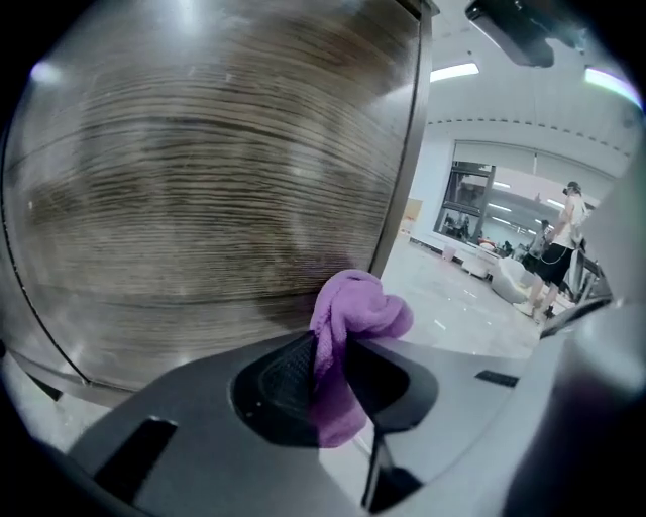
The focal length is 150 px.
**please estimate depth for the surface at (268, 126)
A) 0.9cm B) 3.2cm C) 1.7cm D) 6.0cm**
D) 6.0cm

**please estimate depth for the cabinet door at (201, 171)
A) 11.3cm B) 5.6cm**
B) 5.6cm

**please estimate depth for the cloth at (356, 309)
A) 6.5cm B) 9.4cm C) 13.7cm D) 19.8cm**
B) 9.4cm

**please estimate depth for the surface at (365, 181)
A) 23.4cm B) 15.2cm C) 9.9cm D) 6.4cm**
C) 9.9cm

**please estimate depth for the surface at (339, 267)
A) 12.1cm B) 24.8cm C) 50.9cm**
A) 12.1cm

